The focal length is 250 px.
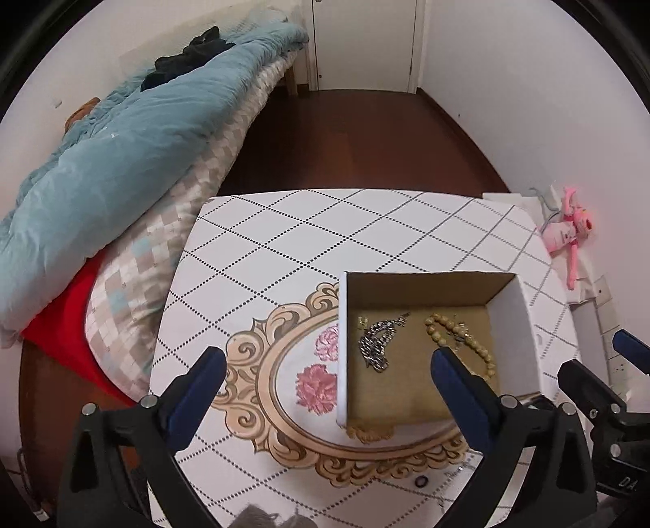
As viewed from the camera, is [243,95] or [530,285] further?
[243,95]

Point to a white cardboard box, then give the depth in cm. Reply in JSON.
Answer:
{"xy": [343, 345], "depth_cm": 16.8}

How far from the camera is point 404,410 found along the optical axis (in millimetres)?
202

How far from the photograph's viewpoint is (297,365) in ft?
0.75

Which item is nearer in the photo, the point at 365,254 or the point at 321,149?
the point at 365,254

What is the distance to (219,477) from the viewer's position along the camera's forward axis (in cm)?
16.8

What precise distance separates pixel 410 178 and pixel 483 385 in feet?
3.71

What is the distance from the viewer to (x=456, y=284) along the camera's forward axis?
21.0cm

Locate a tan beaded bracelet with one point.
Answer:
(471, 342)

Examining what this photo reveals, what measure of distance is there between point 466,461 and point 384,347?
155 mm

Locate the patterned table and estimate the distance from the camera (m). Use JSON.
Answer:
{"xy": [309, 239], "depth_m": 0.304}

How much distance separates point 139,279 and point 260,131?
1370mm

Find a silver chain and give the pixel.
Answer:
(376,345)

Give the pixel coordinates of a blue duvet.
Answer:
(122, 163)

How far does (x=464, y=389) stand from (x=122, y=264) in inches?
15.37

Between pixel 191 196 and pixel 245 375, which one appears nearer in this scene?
pixel 245 375

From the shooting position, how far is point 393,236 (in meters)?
0.30

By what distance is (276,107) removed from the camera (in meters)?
1.51

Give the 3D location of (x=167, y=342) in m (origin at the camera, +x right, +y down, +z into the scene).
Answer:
(-0.184, 0.077, 0.239)

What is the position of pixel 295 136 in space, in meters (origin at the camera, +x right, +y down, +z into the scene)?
(-0.178, -0.787, 1.244)

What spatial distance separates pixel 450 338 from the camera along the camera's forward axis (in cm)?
23.3

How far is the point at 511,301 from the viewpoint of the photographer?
19.8 centimetres
